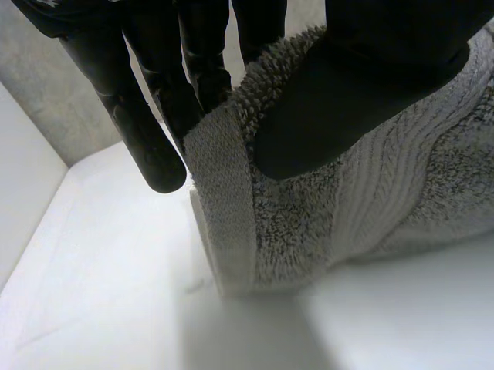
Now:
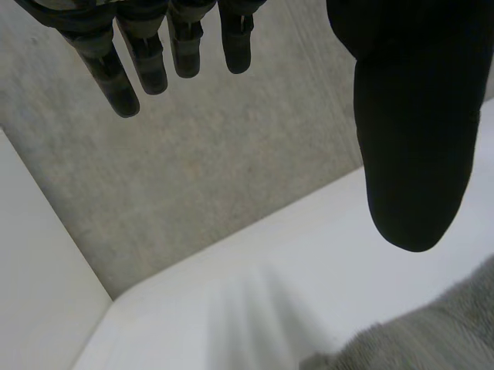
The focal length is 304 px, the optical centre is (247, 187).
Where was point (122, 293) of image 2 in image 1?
[75, 162]
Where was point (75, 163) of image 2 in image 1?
[20, 45]
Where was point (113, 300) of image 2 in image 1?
[69, 167]
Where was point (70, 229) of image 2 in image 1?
[23, 106]
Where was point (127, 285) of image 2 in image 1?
[80, 157]
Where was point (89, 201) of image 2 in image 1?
[38, 83]
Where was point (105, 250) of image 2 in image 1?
[58, 127]
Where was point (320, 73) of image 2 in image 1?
out of view
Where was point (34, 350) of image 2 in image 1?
[19, 190]
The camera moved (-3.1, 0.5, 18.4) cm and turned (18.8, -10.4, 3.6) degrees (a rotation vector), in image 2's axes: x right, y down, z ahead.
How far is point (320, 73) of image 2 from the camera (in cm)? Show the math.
Match in image 1: out of view, so can't triangulate
Estimated depth ≈ 58.5 cm
